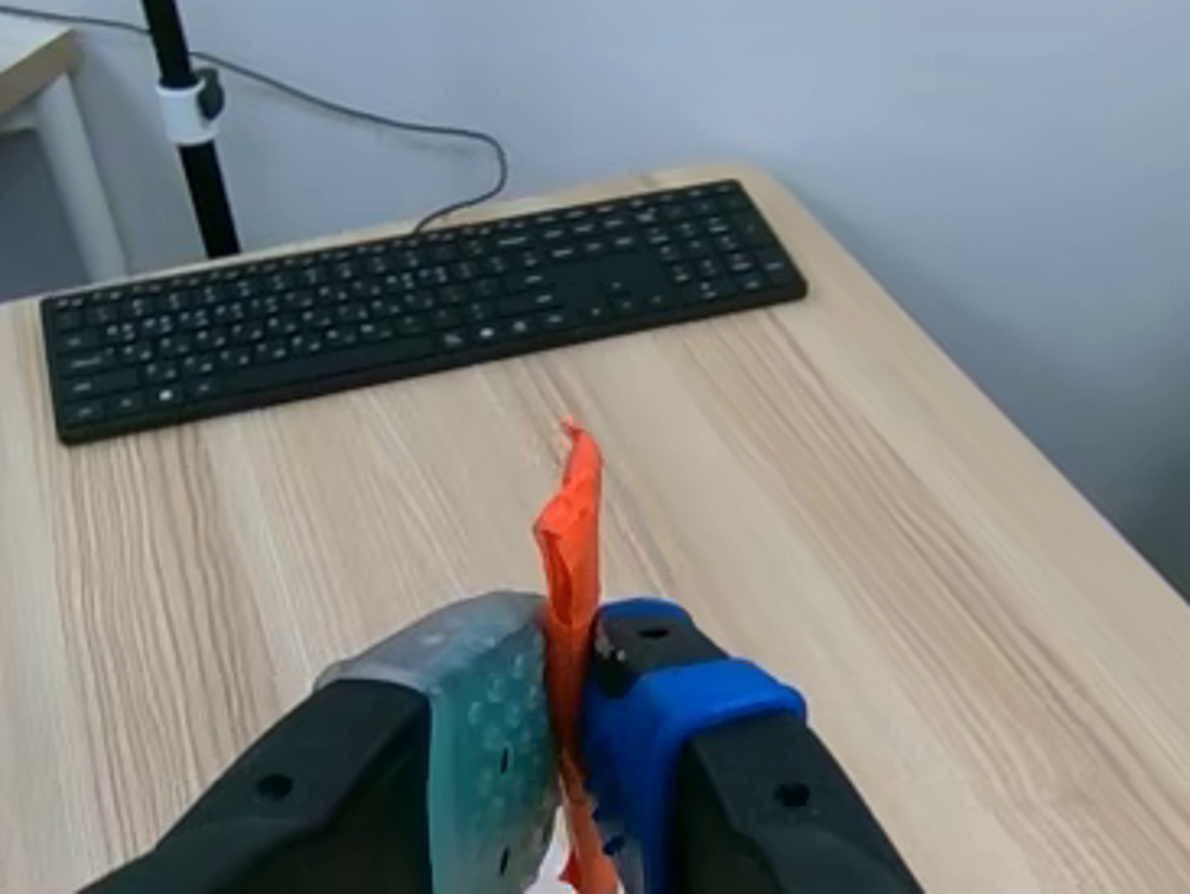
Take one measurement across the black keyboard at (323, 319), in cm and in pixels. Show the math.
True span ≈ 42.3 cm
Edge pixels: (50, 373), (771, 231)
Span in the image = √((771 - 50)² + (373 - 231)²) = 735 px
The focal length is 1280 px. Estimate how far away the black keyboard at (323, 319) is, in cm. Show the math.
Distance = focal length × true span / span in the image = 1280 × 42.3 / 735 = 73.7 cm
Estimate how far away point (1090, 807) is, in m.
0.528
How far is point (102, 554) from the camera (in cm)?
60.7
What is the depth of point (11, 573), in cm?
59.6
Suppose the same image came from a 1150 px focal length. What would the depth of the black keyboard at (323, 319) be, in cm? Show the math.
Distance = focal length × true span / span in the image = 1150 × 42.3 / 735 = 66.2 cm
